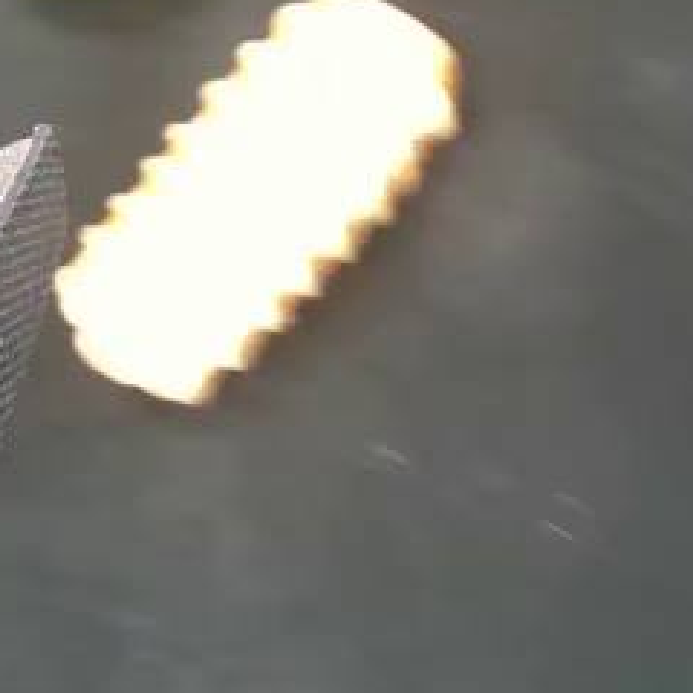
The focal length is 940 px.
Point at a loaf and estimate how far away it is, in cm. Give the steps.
Position in the image: (261, 194)
Edge pixels: (95, 372), (418, 22)
Apparent size = √((418 - 95)² + (372 - 22)²) = 476 px
Actual size ≈ 15.4 cm
Distance = focal length · actual size / apparent size = 940 · 15.4 / 476 = 30.4 cm
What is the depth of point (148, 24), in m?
0.35
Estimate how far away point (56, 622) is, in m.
0.27
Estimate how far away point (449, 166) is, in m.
0.31
